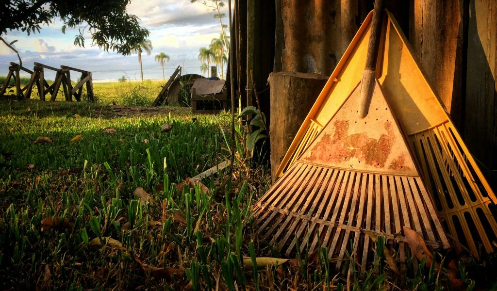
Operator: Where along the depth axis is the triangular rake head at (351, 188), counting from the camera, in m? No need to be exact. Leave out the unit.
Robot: 1.2
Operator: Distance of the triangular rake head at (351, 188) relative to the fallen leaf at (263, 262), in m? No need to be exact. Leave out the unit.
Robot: 0.3
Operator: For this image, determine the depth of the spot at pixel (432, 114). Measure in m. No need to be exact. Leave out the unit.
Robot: 1.2
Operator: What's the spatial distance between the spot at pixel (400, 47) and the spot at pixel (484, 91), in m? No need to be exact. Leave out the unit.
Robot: 0.3
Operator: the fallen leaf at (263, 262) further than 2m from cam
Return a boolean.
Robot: false
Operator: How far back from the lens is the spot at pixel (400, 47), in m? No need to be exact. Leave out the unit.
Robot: 1.2
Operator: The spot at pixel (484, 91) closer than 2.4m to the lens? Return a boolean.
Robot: true
